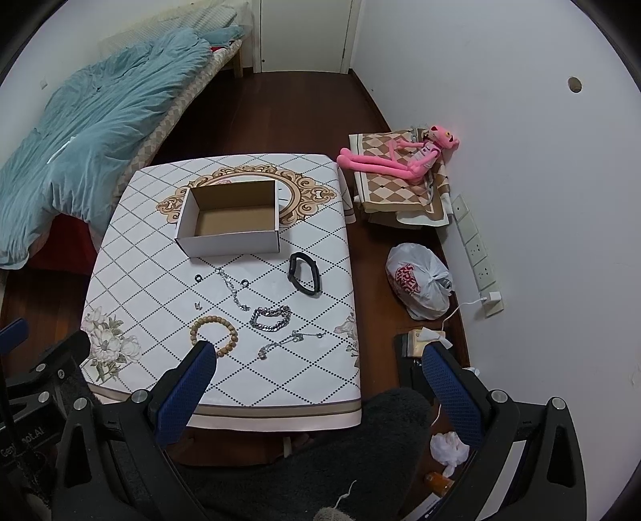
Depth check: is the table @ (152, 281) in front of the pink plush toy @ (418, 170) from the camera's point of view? Yep.
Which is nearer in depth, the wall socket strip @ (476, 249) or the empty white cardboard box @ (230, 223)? empty white cardboard box
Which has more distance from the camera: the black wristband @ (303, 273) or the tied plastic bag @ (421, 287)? tied plastic bag
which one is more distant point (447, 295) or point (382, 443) point (447, 295)
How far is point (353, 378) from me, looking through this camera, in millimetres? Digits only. 368
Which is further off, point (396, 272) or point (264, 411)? point (396, 272)
